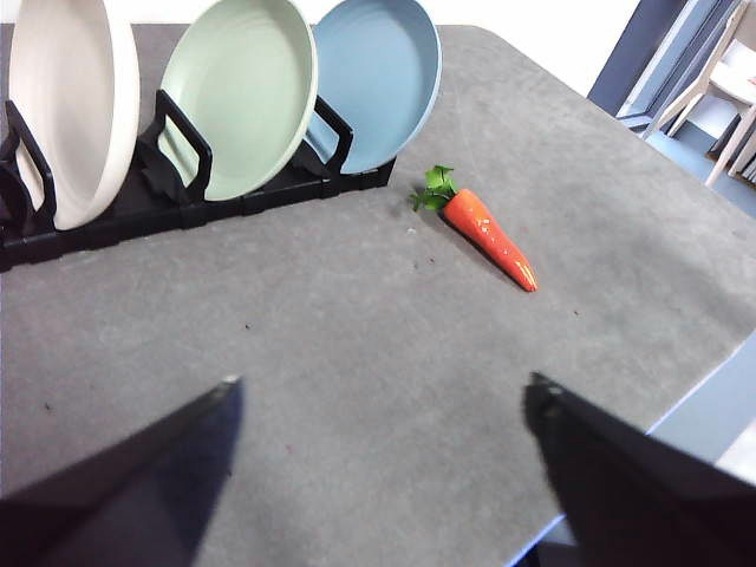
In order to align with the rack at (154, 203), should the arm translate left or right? left
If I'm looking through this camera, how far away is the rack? 48.7 cm
